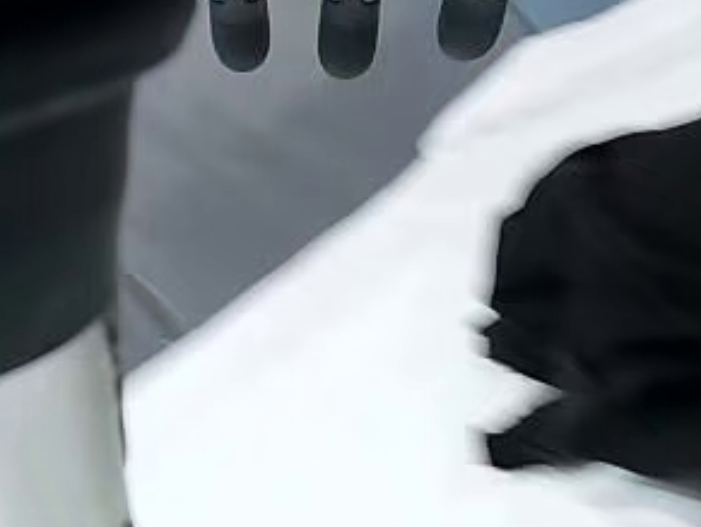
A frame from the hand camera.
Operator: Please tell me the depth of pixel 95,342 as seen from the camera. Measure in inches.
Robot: Somewhere near 2.7 inches.
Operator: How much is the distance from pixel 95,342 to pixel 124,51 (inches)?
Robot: approx 1.1 inches
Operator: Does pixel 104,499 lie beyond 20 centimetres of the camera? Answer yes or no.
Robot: no
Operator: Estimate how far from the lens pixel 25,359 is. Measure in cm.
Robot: Depth: 6.3 centimetres.
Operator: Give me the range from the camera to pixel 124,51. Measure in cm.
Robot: I'd say 5.5 centimetres.
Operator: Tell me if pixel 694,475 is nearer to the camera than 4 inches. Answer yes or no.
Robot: no
